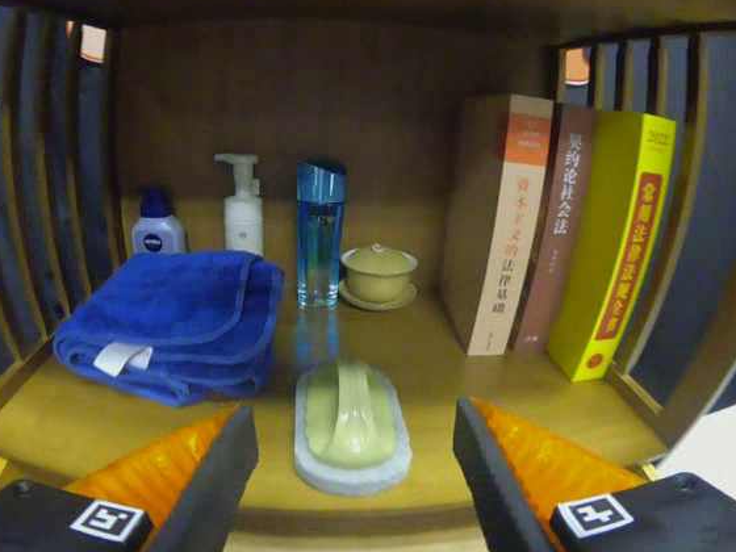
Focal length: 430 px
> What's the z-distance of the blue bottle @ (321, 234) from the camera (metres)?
The blue bottle @ (321, 234) sits about 0.483 metres away.
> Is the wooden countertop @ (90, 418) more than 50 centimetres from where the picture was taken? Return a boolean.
False
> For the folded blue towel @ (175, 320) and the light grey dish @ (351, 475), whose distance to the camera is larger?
The folded blue towel is farther.
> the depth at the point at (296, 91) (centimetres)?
46.5 centimetres or so.
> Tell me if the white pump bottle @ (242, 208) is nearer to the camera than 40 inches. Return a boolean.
True
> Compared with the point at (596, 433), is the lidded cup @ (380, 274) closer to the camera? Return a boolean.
False
